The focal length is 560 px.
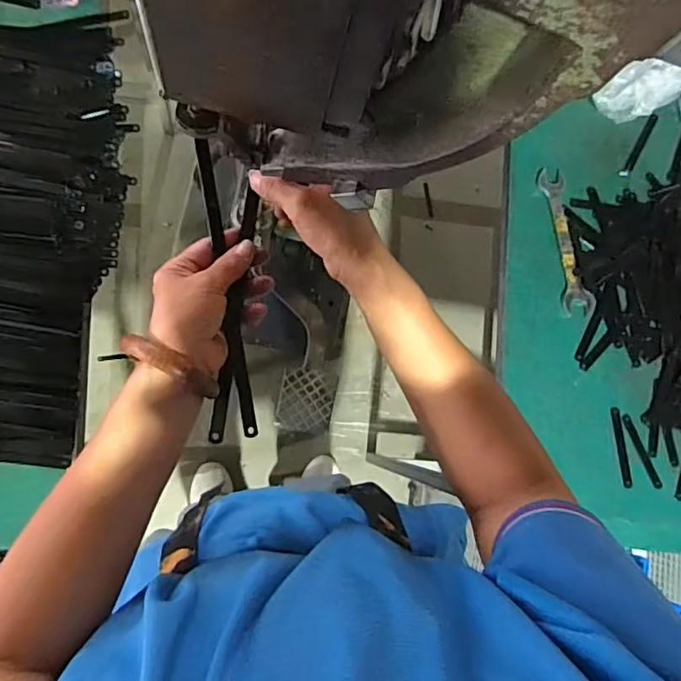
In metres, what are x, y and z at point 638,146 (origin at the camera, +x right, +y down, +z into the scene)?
(0.429, -0.279, 0.803)

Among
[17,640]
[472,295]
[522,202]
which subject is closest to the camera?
[17,640]

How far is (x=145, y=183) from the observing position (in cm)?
147.6

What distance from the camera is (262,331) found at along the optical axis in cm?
145.8

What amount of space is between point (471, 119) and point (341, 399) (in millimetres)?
1294

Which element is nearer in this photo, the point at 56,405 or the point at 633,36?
the point at 633,36

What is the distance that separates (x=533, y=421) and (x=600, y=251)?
9.80 inches

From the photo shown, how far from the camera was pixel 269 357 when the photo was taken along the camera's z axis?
1463 millimetres

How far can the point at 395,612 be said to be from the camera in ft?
1.04

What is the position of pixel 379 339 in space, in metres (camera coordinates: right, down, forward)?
(0.031, -0.001, 0.440)

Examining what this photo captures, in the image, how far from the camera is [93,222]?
0.70 meters

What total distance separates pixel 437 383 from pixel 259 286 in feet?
0.54

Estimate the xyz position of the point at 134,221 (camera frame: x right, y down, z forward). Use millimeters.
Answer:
(-553, -320, 1497)

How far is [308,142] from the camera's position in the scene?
0.35 metres

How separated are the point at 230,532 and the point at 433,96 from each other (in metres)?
0.38

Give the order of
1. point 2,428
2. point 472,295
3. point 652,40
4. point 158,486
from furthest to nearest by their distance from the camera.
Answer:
point 472,295, point 2,428, point 158,486, point 652,40

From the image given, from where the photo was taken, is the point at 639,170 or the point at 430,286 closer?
the point at 639,170

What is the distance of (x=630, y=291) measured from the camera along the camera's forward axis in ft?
2.48

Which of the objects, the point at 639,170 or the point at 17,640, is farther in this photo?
the point at 639,170

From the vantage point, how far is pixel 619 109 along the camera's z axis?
2.589 feet

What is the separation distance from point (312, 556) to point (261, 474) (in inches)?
43.64

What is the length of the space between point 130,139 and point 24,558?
130.9cm

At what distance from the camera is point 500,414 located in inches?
16.49
